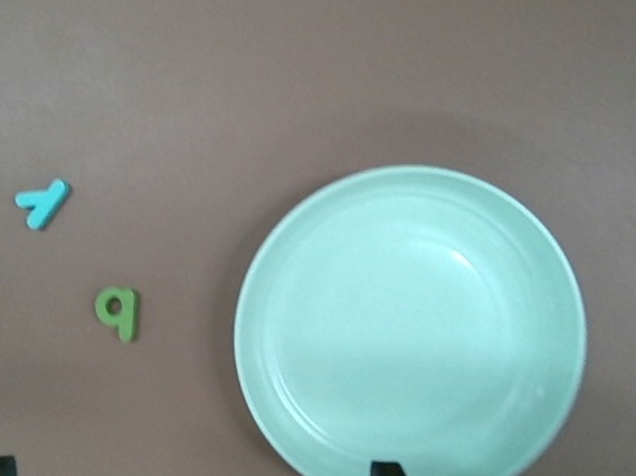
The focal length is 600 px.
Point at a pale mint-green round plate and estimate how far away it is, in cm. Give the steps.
Position in the image: (411, 323)
Edges: (236, 324), (583, 348)
Size in pixels = √((583 − 236)² + (348 − 324)²) = 348 px
Actual size ≈ 19.8 cm
Depth = focal length × actual size / size in pixels = 600 × 19.8 / 348 = 34.1 cm
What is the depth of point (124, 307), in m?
0.37
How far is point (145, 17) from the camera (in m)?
0.37
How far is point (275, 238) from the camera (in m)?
0.34
